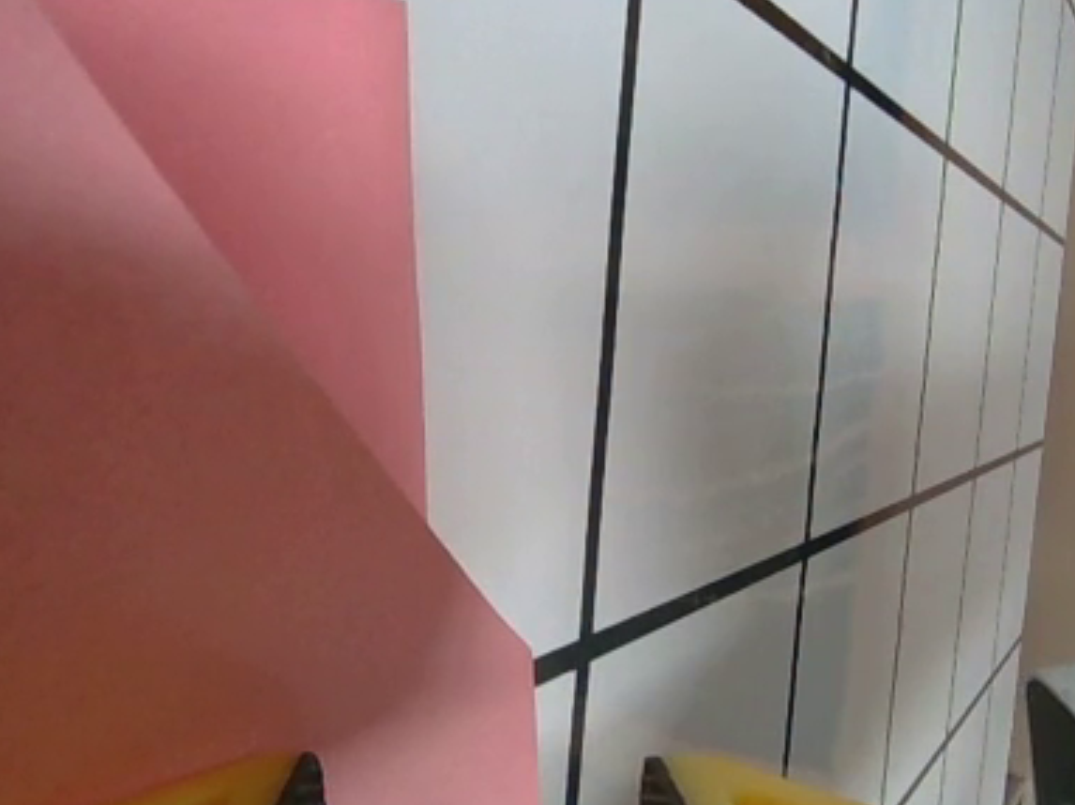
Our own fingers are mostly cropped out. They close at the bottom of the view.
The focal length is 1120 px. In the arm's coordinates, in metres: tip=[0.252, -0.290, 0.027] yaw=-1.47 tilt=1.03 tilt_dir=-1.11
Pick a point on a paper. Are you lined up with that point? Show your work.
Paper: pixel (105, 553)
Spot straight below the gripper: (371, 766)
Gap right in the image ≈ -0.026 m
Gap up in the image ≈ 0.026 m
Image right, in the arm's axes = (cos(yaw), sin(yaw)) = (cos(-1.47), sin(-1.47)) = (0.101, -0.995)
Image up, in the arm's axes = (-sin(yaw), cos(yaw)) = (0.995, 0.101)
Move = gap right * image right + gap up * image up = -0.026 * (0.101, -0.995) + 0.026 * (0.995, 0.101) = (0.023, 0.028) m
New position = tip + move = (0.252, -0.290) + (0.023, 0.028) = (0.275, -0.262) m
Distance to move = sqrt(0.023^2 + 0.028^2) = 0.036 m
Lined up (within 0.02 m)? 0.036 >= 0.02, so no
